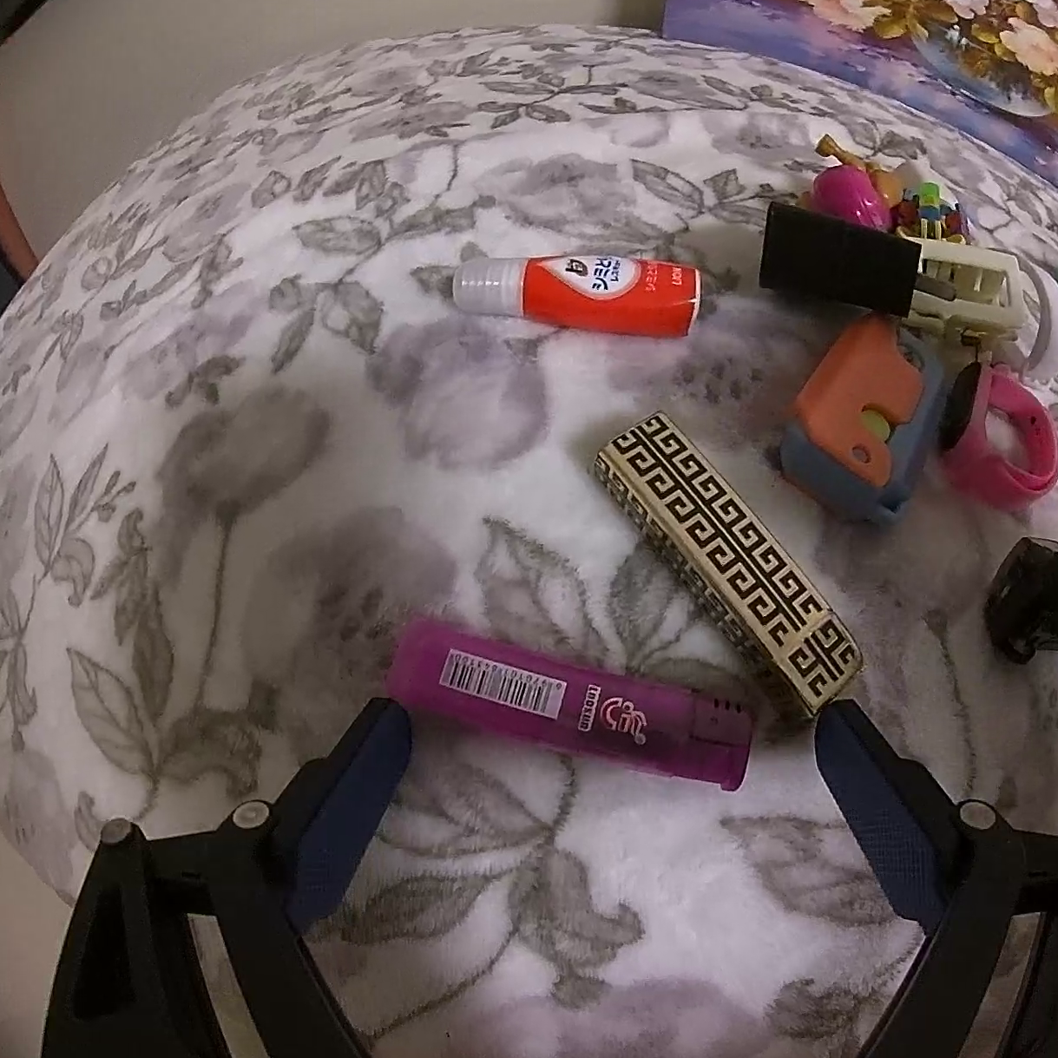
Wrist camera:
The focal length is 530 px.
From the camera, how far is the red glue bottle at pixel [586, 296]?

14.1cm

How far should the jaws open to grab the purple lighter at pixel [568, 713]?

1.8cm

